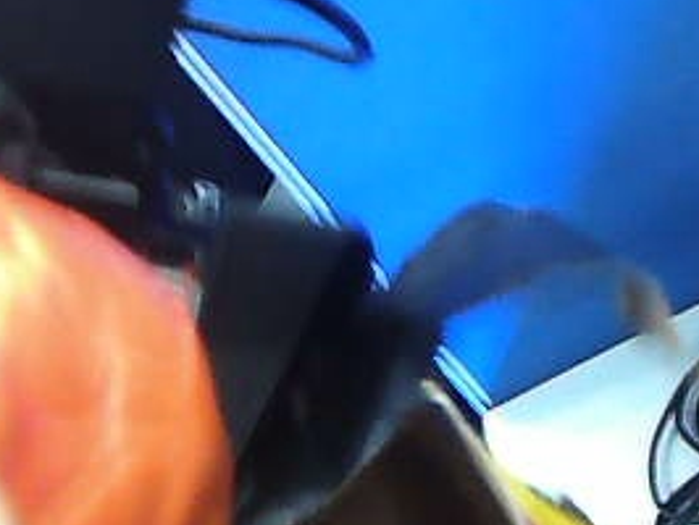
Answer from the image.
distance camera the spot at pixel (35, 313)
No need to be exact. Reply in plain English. The spot at pixel (35, 313) has a depth from the camera of 128 millimeters.
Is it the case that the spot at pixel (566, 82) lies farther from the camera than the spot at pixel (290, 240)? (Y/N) Y
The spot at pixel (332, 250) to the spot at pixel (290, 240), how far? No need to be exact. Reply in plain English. The distance separating the spot at pixel (332, 250) and the spot at pixel (290, 240) is roughly 7 millimeters.
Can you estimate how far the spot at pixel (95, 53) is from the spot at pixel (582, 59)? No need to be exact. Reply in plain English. The 3D distance between the spot at pixel (582, 59) and the spot at pixel (95, 53) comes to 371 millimeters.
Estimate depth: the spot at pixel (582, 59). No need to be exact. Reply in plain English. The camera sees the spot at pixel (582, 59) at a depth of 542 millimeters.
